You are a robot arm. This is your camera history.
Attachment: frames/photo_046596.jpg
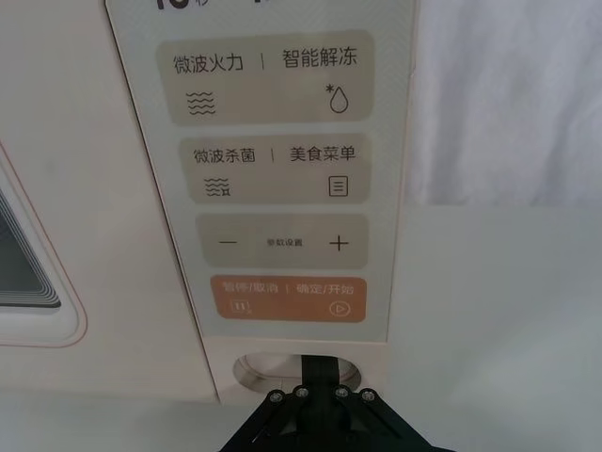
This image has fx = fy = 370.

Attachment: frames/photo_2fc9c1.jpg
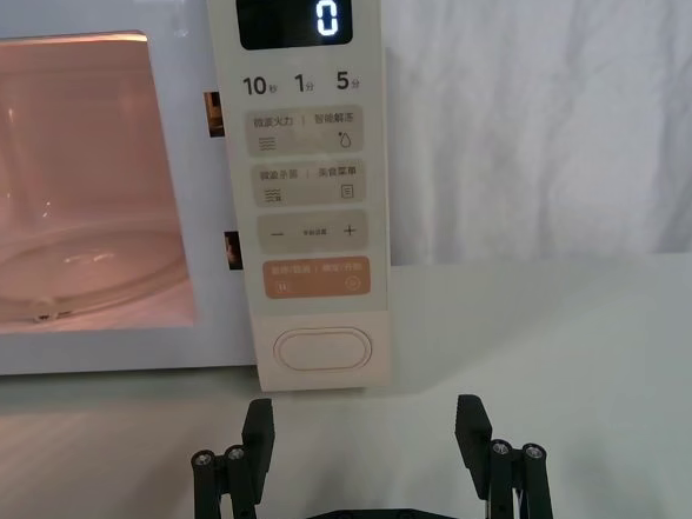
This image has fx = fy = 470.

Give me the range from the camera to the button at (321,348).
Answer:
27.1 cm
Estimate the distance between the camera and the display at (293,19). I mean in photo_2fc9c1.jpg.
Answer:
20.9 cm
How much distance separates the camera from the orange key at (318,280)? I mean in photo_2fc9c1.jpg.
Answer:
25.5 cm
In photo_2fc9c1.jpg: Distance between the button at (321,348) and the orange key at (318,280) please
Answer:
4.4 cm
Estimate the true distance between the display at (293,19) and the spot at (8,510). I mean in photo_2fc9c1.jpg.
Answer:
27.3 cm
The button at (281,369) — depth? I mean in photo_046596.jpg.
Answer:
17.3 cm
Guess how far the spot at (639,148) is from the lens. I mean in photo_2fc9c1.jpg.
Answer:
51.6 cm
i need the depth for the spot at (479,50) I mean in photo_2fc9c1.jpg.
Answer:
49.0 cm
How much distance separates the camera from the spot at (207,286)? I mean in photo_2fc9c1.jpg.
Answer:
25.7 cm
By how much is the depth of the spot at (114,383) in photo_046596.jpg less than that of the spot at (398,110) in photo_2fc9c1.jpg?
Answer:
32.8 cm
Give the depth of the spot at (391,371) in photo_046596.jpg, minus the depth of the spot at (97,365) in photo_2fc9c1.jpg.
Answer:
-9.3 cm
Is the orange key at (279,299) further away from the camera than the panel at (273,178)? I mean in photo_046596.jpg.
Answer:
yes
